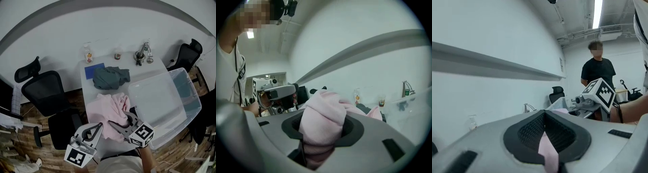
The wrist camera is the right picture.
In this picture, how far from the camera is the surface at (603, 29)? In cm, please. 159.5
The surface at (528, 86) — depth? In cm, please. 117.0
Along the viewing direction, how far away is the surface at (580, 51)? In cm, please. 283.3
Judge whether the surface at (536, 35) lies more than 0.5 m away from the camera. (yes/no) yes
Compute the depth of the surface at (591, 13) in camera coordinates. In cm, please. 128.8
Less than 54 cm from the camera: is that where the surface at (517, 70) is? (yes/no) no
